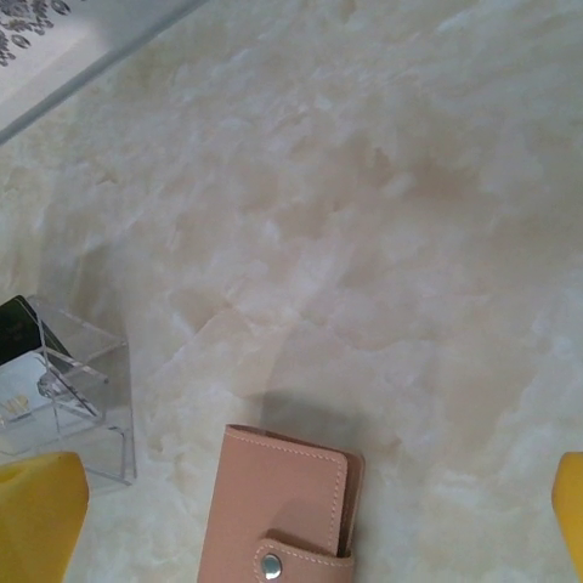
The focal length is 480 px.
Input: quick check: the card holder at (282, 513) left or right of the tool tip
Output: Left, I think.
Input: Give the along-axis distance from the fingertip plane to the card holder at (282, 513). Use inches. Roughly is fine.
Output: Approximately 3 inches.
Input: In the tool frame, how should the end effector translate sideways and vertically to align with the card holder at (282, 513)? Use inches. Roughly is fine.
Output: The gripper should go 1 inch left and 4 inches down.
